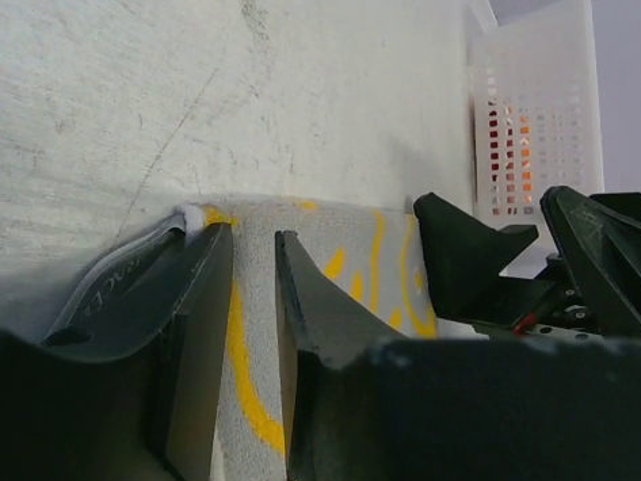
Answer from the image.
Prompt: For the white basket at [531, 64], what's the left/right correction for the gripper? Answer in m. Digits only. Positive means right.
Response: 0.238

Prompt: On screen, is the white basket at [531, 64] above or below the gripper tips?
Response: above

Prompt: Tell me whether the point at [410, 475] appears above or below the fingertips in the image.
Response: below

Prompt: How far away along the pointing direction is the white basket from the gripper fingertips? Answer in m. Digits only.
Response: 0.303

